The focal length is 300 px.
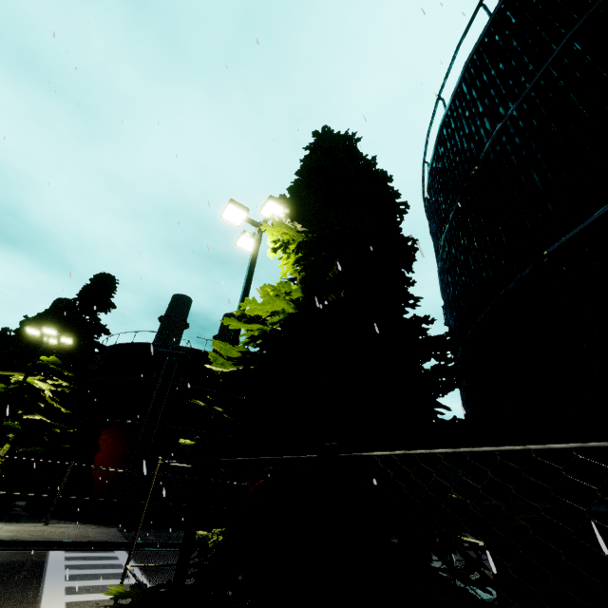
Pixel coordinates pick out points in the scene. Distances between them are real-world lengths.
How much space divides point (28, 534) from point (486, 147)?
2228 cm

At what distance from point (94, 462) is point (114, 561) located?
1125 cm

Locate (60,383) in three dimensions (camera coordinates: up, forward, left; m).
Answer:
(-5.61, 21.52, 17.25)

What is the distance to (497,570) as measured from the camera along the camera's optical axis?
557 cm

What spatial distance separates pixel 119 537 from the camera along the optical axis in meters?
15.1

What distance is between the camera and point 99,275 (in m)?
25.0

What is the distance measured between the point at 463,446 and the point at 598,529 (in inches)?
55.7

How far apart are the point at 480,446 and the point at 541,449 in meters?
5.92

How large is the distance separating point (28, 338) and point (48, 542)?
17257 mm

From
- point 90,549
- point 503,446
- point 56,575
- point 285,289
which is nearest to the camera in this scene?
point 503,446

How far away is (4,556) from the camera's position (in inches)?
438

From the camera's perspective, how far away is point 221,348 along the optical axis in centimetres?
609

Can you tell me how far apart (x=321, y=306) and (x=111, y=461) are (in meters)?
22.9

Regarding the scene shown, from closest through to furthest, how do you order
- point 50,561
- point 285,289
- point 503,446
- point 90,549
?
point 503,446 → point 285,289 → point 50,561 → point 90,549

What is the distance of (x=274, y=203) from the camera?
8805mm

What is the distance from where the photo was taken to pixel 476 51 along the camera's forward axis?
724 centimetres

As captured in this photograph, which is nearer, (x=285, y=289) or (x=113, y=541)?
(x=285, y=289)

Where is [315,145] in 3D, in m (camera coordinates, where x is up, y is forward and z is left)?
(5.30, 10.19, -0.40)

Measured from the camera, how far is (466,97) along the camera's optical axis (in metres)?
7.40

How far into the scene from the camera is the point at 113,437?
21500 mm

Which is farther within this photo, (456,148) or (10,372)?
(10,372)

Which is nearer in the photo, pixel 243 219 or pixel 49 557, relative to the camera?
pixel 243 219

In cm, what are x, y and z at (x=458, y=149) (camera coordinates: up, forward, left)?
(385, 758, -385)
